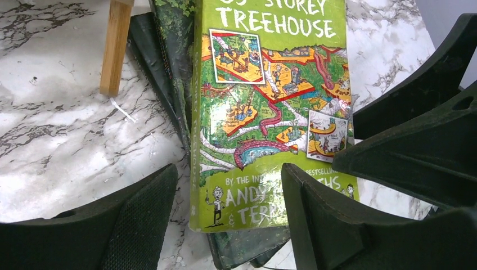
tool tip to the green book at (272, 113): 5.3 centimetres.
